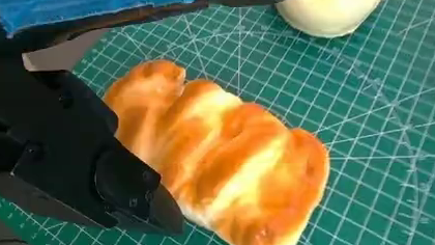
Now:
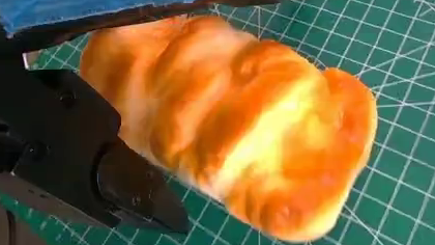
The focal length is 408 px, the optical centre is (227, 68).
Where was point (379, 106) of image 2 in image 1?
[330, 158]
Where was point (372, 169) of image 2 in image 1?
[323, 207]
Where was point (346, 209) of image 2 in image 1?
[302, 237]
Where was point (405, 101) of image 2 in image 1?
[349, 155]
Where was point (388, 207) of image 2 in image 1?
[334, 236]
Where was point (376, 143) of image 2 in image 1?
[327, 187]
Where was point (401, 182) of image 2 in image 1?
[344, 218]
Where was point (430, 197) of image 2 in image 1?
[365, 230]
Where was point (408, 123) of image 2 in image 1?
[351, 172]
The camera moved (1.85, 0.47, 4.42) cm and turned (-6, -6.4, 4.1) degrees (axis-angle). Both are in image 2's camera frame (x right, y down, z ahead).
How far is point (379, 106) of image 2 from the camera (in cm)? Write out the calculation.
Match in image 1: (330, 158)
Lens distortion: small
Corrected for the turn = (330, 158) rotated by (6, 6.4, -4.1) degrees = (383, 107)
Parallax in x = 383 - 379 = 4 px, too small to triangulate
Depth: about 16.0 cm
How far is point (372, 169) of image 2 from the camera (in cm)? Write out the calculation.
Match in image 1: (323, 207)
Lens distortion: small
Corrected for the turn = (323, 207) rotated by (6, 6.4, -4.1) degrees = (377, 156)
Parallax in y = 156 - 169 = -13 px
Pixels from centre = 156 - 68 = 88 px
Depth = (focal length * move down - pixels from centre * move ahead) / parallax = (408 * 0.47 - 88 * 4.42) / (-13) = (191.76 - 388.96) / (-13) = -197.2 / (-13) = 15.2 cm
